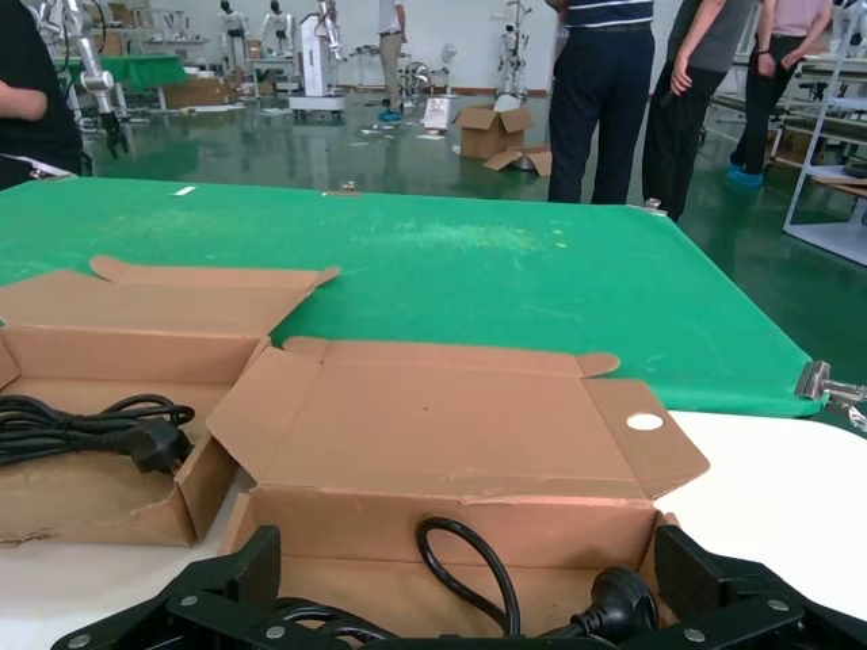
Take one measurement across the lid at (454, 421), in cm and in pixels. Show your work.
Real size ≈ 31.7 cm
Edges: (216, 409), (684, 434)
Apparent size = √((684 - 216)² + (434 - 409)²) = 469 px
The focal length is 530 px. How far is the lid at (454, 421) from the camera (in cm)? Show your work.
Depth = focal length × real size / apparent size = 530 × 31.7 / 469 = 35.8 cm
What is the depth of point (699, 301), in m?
0.613
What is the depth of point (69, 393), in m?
0.457
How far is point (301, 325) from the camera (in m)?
0.547
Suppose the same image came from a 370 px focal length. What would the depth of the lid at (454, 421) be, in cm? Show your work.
Depth = focal length × real size / apparent size = 370 × 31.7 / 469 = 25.0 cm
